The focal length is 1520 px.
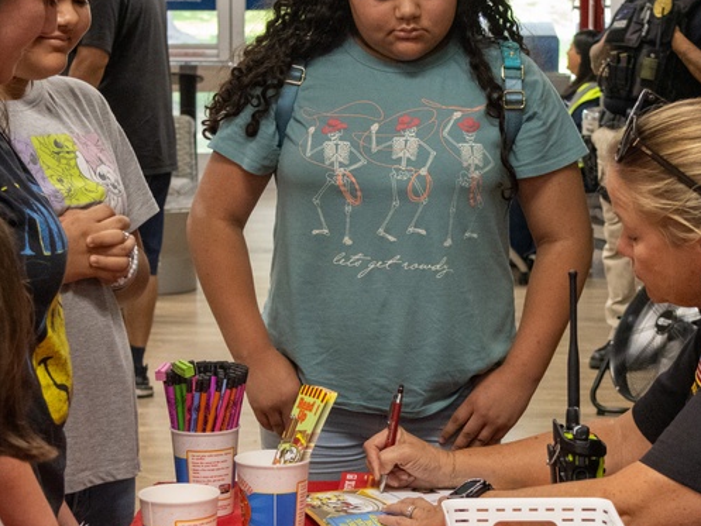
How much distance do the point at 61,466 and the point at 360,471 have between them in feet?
1.83

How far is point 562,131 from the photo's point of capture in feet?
7.86

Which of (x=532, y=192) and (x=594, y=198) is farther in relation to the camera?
(x=594, y=198)

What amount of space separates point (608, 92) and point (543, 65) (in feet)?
18.1

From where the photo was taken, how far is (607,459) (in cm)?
214

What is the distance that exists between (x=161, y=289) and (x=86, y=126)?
5800mm

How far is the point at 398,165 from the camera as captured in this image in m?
2.31

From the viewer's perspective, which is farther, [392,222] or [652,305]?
[652,305]

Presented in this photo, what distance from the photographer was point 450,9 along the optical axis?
2330mm

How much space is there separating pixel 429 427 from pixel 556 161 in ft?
1.52

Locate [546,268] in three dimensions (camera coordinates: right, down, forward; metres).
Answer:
(0.31, 0.01, 2.43)

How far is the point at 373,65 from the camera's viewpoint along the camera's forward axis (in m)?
2.37

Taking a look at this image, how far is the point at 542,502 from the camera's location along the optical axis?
1.74 m

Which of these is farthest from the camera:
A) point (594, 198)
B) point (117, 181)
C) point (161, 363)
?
point (594, 198)

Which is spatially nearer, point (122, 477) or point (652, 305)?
point (122, 477)

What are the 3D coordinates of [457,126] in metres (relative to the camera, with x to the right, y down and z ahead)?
(0.16, -0.21, 2.33)

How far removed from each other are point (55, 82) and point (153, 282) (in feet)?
11.5

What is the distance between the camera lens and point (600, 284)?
8637 millimetres

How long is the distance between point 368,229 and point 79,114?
0.47m

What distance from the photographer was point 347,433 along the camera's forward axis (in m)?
2.40

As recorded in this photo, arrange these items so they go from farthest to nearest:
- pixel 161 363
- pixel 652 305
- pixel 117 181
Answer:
pixel 161 363 > pixel 652 305 > pixel 117 181

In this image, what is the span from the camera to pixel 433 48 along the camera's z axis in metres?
2.38

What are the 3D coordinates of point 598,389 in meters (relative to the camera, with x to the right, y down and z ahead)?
(1.00, 0.51, 6.09)
